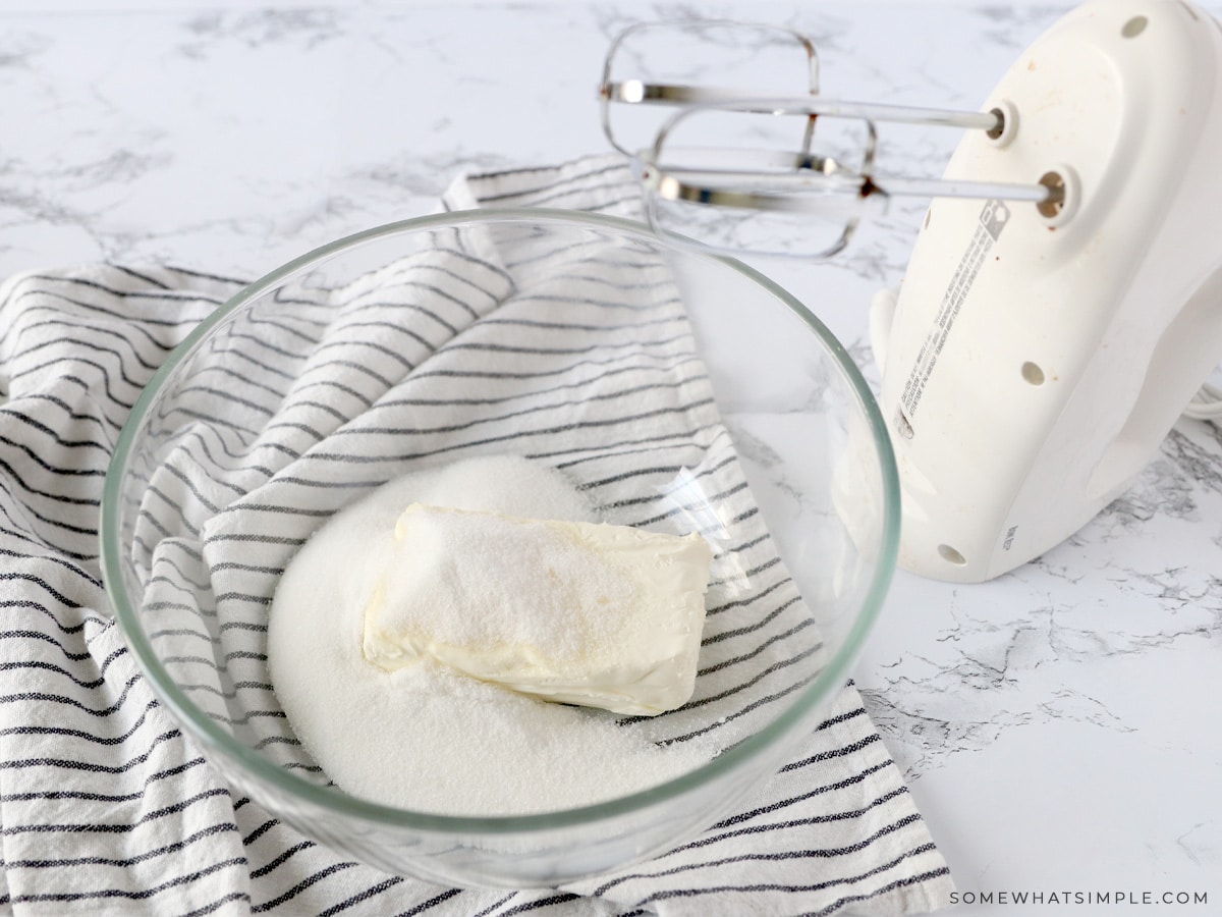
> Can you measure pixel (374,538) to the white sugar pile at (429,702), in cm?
The direct distance between pixel (374,538) and the white sugar pile at (429,702) works out to 7.6 centimetres.
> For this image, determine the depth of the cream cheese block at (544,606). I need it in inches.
The cream cheese block at (544,606) appears at a camera distance of 21.2 inches.
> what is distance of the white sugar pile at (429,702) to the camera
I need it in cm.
Looking through the camera, the white sugar pile at (429,702) is about 53.3 centimetres away.
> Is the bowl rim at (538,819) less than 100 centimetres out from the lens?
yes
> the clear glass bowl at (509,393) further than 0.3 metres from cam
yes
